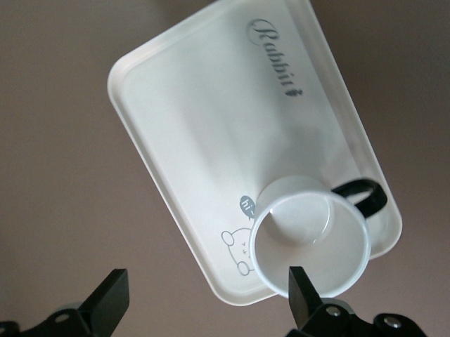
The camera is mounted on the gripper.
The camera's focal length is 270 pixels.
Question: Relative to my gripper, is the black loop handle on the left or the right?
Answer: Right.

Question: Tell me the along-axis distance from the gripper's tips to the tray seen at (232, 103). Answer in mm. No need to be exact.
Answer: 132 mm.

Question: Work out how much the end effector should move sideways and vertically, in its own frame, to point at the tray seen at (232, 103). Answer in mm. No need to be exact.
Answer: Right by 15 mm, up by 122 mm.

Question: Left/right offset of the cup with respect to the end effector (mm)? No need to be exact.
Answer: Right by 98 mm.

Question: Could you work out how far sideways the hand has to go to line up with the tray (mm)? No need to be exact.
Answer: Right by 15 mm.

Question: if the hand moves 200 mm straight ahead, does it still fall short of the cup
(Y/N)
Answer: N.

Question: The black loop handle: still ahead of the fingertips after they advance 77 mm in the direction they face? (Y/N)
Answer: N.

